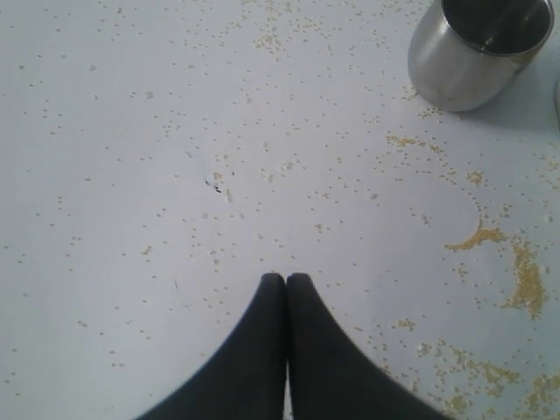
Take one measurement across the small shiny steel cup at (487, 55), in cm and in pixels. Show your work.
Physical span: about 7.6 cm
Edge pixels: (409, 55), (535, 55)
Span in the image = 535 - 409 = 126 px
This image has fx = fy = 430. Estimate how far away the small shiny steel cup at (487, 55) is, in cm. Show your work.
Distance = focal length * physical span / span in the image = 430 * 7.6 / 126 = 25.9 cm
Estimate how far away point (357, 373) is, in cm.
7.1
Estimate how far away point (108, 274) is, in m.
0.276
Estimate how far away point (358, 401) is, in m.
0.063
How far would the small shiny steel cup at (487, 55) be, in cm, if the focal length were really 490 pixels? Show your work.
Distance = focal length * physical span / span in the image = 490 * 7.6 / 126 = 29.6 cm
